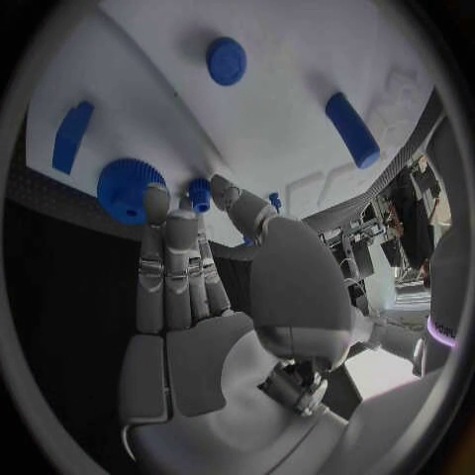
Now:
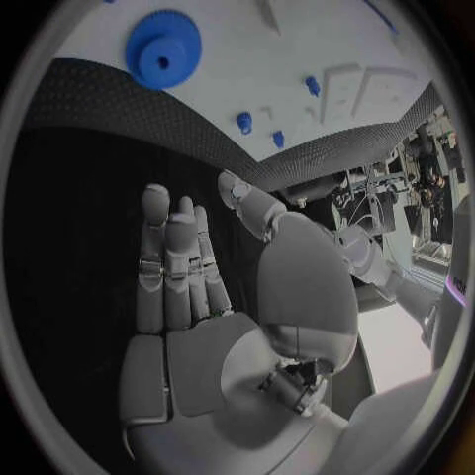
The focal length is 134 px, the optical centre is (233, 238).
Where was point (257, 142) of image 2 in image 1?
[228, 238]
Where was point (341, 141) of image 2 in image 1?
[311, 220]
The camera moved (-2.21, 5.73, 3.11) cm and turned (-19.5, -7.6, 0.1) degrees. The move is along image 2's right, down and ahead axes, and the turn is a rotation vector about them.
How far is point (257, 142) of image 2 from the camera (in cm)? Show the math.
Same point in image 1: (228, 238)
Lens distortion: too large to triangulate
Depth ≈ 24.3 cm
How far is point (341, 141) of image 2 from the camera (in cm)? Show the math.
Same point in image 1: (311, 220)
Lens distortion: too large to triangulate
Depth ≈ 24.5 cm
